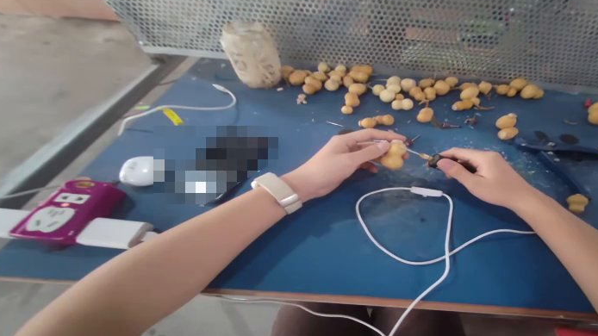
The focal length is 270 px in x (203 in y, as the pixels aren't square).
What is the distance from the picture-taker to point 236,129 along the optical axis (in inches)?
19.66

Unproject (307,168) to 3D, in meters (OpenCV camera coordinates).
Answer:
(0.012, 0.002, 0.326)

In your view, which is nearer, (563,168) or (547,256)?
(547,256)

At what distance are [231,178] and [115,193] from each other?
133 millimetres

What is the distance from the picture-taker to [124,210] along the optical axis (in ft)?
1.331

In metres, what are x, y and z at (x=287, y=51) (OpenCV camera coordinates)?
(-0.015, -0.311, 0.624)

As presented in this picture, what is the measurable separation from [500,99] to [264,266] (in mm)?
587

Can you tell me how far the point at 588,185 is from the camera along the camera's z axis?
0.317 meters

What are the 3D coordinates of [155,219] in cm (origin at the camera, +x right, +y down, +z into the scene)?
(-17.5, 8.9, 38.6)

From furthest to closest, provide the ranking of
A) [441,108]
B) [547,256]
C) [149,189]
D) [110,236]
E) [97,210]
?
[441,108] → [149,189] → [97,210] → [110,236] → [547,256]

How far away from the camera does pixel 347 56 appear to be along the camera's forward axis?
1.949 ft

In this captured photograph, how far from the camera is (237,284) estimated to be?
30.0 centimetres

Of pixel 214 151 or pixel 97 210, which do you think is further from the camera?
pixel 214 151

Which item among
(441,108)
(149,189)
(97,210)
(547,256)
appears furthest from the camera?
(441,108)

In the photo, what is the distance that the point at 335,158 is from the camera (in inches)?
12.80

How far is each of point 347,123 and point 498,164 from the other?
0.892ft

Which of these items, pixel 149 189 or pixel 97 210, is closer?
pixel 97 210

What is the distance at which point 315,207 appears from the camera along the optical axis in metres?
0.358

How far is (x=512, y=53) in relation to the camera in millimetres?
513

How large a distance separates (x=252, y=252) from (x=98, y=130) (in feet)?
1.481

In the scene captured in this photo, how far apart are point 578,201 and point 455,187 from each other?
6.73 inches

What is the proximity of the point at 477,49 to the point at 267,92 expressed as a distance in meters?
0.444

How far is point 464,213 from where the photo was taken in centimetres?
31.5
